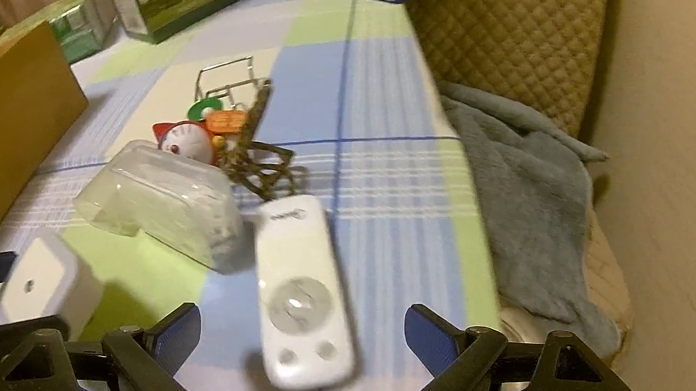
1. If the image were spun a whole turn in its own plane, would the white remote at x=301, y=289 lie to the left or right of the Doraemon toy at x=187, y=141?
Right
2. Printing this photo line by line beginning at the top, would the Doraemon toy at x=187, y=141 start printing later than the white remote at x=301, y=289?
No
